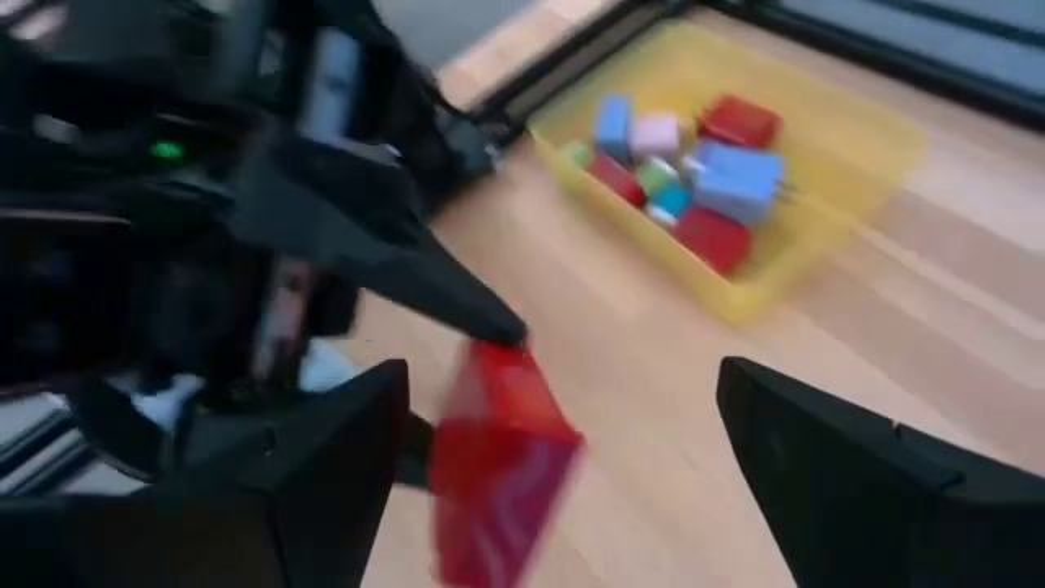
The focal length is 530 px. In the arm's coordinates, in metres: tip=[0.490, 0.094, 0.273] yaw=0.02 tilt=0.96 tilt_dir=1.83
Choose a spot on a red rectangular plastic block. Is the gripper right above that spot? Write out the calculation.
Red rectangular plastic block: pixel (608, 170)
Going straight down, the gripper lands at: (676, 548)
Offset right in the picture: about -0.012 m
Offset up in the picture: about 0.300 m
Picture right, in the arm's axes = (cos(yaw), sin(yaw)) = (cos(0.02), sin(0.02)) = (1.000, 0.020)
Picture up, in the arm's axes = (-sin(yaw), cos(yaw)) = (-0.020, 1.000)
Move = offset right * picture right + offset up * picture up = -0.012 * (1.000, 0.020) + 0.300 * (-0.020, 1.000) = (-0.018, 0.300) m
Target = tip + move = (0.490, 0.094) + (-0.018, 0.300) = (0.472, 0.394) m
Distance to move = sqrt((-0.018)^2 + 0.300^2) = 0.301 m
Lined up (within 0.02 m)? 0.301 >= 0.02, so no
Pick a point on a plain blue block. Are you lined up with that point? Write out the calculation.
Plain blue block: pixel (614, 108)
Going straight down, the gripper lands at: (676, 548)
Offset right in the picture: about 0.001 m
Offset up in the picture: about 0.368 m
Picture right, in the arm's axes = (cos(yaw), sin(yaw)) = (cos(0.02), sin(0.02)) = (1.000, 0.020)
Picture up, in the arm's axes = (-sin(yaw), cos(yaw)) = (-0.020, 1.000)
Move = offset right * picture right + offset up * picture up = 0.001 * (1.000, 0.020) + 0.368 * (-0.020, 1.000) = (-0.006, 0.368) m
Target = tip + move = (0.490, 0.094) + (-0.006, 0.368) = (0.484, 0.462) m
Distance to move = sqrt((-0.006)^2 + 0.368^2) = 0.368 m
Lined up (within 0.02 m)? 0.368 >= 0.02, so no
